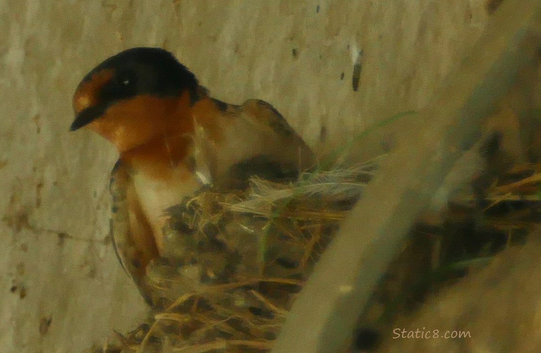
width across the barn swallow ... 2.3 inches.
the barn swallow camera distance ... 8.1 inches.
